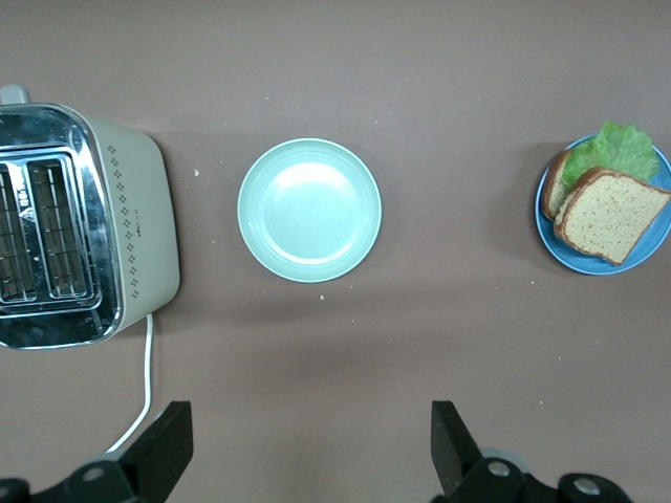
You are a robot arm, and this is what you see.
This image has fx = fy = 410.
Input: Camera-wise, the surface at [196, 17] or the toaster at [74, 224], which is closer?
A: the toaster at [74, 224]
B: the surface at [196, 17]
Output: A
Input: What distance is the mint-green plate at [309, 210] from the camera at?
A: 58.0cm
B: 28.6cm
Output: A
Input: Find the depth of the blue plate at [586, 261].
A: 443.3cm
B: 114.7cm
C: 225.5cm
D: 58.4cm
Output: D
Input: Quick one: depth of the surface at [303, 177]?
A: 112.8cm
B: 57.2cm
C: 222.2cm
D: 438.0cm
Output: B
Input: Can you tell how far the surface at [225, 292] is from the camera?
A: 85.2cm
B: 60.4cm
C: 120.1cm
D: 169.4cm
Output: B
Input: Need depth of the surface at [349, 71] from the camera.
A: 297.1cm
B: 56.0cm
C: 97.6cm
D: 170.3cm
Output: B
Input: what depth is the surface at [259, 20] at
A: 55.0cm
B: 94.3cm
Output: A
